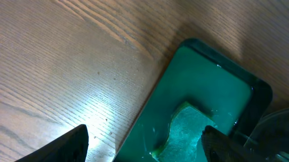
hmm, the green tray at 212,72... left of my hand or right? Going by the photo, right.
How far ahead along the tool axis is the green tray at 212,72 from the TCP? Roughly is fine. Approx. 18 centimetres.
